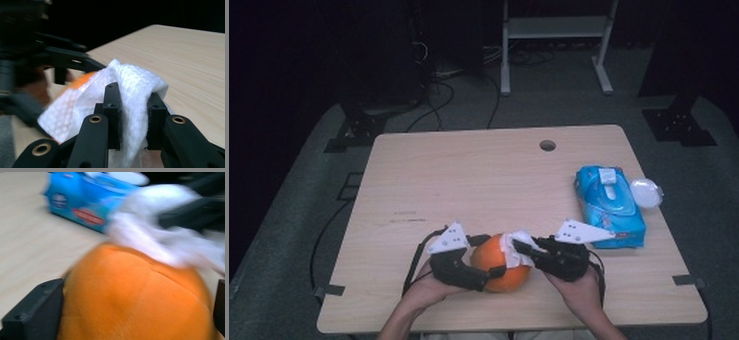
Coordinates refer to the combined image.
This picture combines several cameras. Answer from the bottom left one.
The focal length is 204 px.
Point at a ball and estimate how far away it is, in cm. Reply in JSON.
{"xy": [133, 324], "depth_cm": 7.8}
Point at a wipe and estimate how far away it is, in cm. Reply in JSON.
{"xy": [157, 235], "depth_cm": 11.1}
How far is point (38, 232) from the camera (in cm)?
33.1
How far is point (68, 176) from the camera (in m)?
0.349
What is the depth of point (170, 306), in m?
0.098
